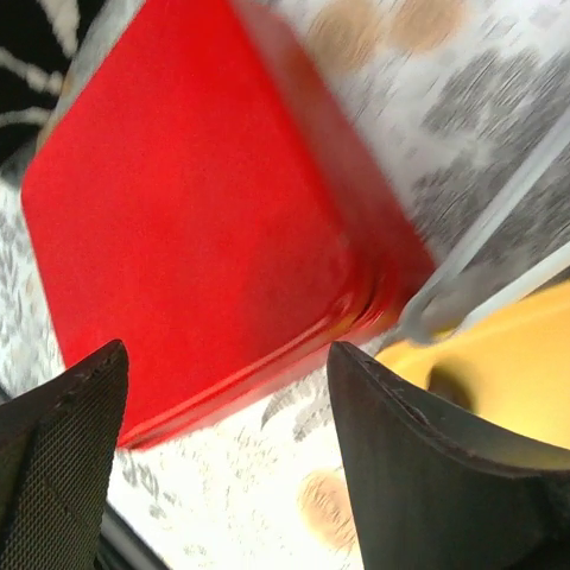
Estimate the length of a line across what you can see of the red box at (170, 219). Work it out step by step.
Real size ~ 18.5 cm
Endpoints: (45, 291), (345, 119)
Size in the image = sqrt((345 - 45)**2 + (291 - 119)**2) = 346 px
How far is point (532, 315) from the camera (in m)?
0.200
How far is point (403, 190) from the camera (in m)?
0.235
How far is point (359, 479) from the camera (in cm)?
11.7
